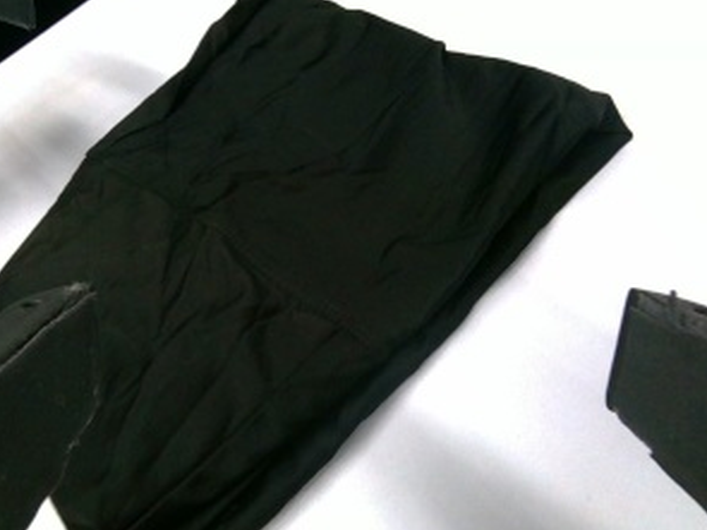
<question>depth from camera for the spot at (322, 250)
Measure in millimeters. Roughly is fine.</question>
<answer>209 mm</answer>
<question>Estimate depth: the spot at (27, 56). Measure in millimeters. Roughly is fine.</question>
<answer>448 mm</answer>
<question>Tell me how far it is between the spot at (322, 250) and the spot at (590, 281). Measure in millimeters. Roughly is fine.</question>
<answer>96 mm</answer>
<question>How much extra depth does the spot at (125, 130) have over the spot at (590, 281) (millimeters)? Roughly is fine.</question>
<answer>97 mm</answer>
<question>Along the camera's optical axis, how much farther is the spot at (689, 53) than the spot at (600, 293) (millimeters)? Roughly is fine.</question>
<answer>55 mm</answer>
